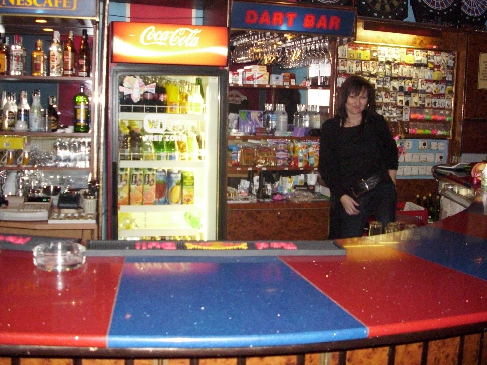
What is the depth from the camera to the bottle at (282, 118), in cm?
401.1
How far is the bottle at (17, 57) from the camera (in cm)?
336.0
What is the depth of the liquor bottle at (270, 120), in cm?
380.0
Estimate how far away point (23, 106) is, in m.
3.55
